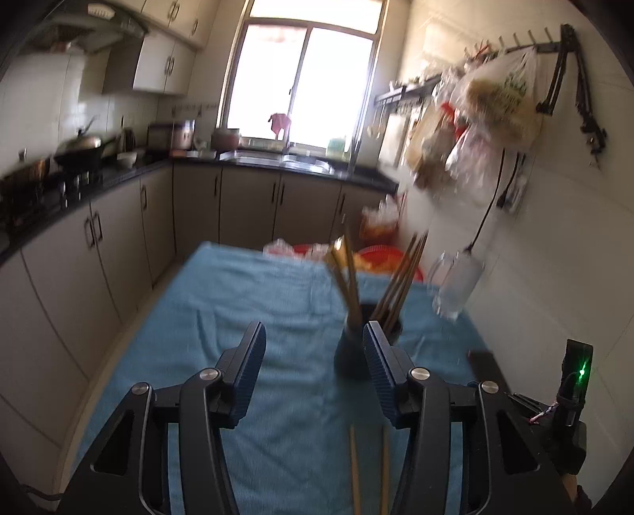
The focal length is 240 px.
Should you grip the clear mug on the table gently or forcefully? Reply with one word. Gently
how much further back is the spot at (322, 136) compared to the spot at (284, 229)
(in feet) 0.9 feet
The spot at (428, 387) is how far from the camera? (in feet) 0.2 feet
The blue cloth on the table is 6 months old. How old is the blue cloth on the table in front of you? 6 months old
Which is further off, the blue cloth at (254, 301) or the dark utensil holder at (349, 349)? the blue cloth
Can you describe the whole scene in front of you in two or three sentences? I'm in a kitchen, facing a table covered with a blue cloth, with a dark holder full of chopsticks on it and two more chopsticks lying in front. Cabinets with dark countertops run along the left and back walls, and there is a bright window above the sink. Plastic bags hang from a rack on the white tiled wall to the right.
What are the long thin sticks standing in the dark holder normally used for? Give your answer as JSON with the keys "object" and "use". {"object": "chopsticks", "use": "picking up and eating food"}
